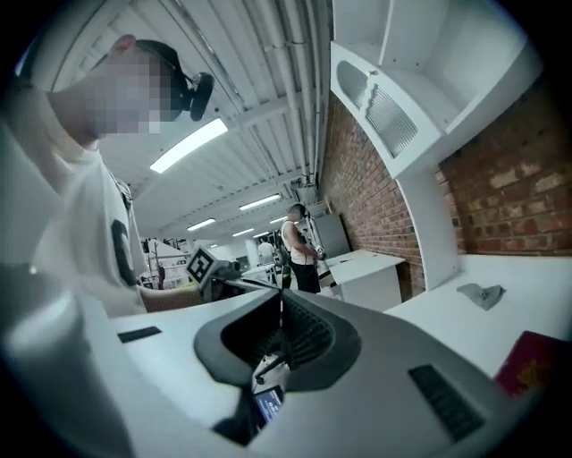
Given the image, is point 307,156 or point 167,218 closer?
point 307,156

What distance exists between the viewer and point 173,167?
1.979 meters

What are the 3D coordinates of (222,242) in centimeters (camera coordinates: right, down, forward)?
(-203.3, 53.7, 420.9)

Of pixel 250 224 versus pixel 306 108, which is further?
pixel 250 224

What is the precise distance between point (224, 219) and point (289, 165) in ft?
8.490

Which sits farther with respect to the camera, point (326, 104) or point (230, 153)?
point (230, 153)

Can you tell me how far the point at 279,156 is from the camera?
2682 millimetres

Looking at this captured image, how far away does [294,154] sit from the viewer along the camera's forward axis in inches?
107.65

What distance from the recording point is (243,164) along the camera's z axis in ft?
8.538

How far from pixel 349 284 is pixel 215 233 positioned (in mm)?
4287

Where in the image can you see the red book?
(536, 360)

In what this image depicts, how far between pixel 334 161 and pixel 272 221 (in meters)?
2.639

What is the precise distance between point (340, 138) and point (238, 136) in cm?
153.2

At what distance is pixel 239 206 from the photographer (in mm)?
4053

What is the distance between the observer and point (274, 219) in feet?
13.587

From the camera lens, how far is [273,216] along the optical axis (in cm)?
416.4

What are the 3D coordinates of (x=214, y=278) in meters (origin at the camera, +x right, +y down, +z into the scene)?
(-0.128, 0.097, 0.227)

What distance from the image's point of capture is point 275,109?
1.396 metres
